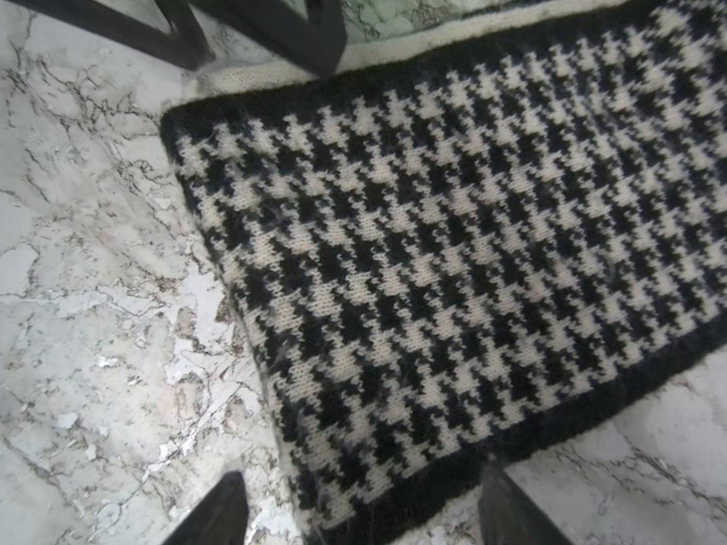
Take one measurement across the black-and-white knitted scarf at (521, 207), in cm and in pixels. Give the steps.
True span ≈ 19.0 cm
Edges: (465, 41), (595, 423)
Span in pixels = √((595 - 465)² + (423 - 41)²) = 404 px
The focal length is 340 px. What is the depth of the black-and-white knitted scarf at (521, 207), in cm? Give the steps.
Depth = focal length × true span / span in pixels = 340 × 19.0 / 404 = 16.0 cm
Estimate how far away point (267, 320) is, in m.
0.146
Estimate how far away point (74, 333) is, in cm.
15.9
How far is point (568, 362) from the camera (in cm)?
16.5
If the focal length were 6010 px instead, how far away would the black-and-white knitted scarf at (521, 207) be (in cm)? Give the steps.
Depth = focal length × true span / span in pixels = 6010 × 19.0 / 404 = 282.6 cm
